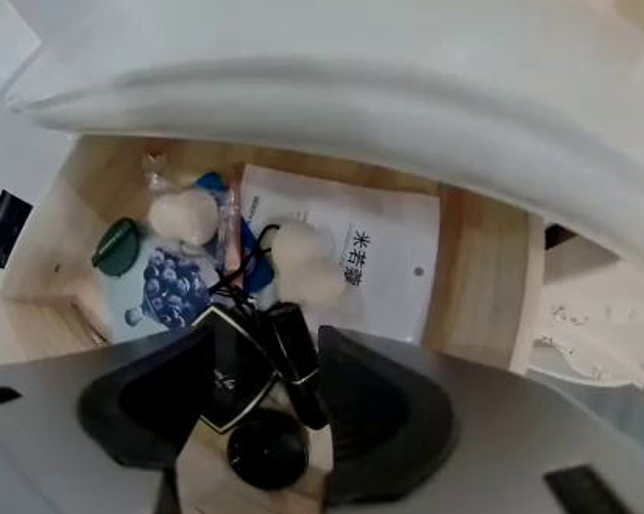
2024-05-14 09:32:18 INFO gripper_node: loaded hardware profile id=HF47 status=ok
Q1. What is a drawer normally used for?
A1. Storing things.

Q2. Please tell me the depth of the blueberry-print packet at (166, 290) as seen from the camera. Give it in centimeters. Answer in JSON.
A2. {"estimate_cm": 15.0}

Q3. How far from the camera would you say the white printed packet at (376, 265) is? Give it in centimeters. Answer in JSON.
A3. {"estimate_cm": 16.3}

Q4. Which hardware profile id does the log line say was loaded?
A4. The hardware profile id is HF47.

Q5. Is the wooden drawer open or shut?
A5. The drawer is open.

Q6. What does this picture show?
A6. A gripper with dark-tipped jaws reaches over a wooden compartment holding a white printed packet, pale round items, a blueberry-print item and some black objects.

